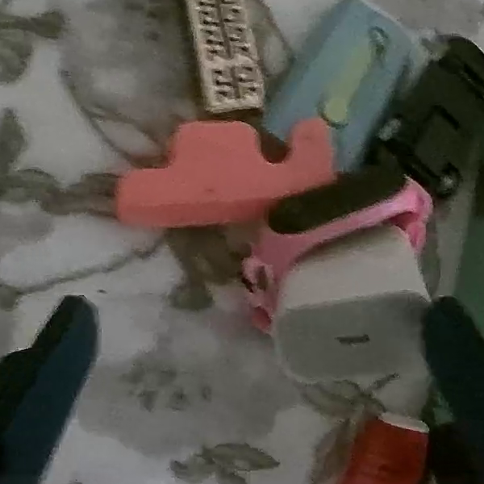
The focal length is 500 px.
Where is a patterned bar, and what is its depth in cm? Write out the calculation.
Position in the image: (219, 14)
Endpoints: (184, 19), (247, 5)
Size in pixels = sqrt((247 - 184)^2 + (19 - 5)^2) = 65 px
Physical size ≈ 2.2 cm
Depth = focal length * physical size / size in pixels = 500 * 2.2 / 65 = 16.9 cm
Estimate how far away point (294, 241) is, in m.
0.138
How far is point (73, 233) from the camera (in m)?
0.150
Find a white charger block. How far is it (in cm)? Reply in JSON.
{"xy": [352, 320], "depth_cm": 12.1}
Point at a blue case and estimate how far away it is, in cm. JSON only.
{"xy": [340, 78], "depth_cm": 17.2}
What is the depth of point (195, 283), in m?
0.160
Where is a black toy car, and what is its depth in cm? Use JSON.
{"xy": [444, 118], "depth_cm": 17.5}
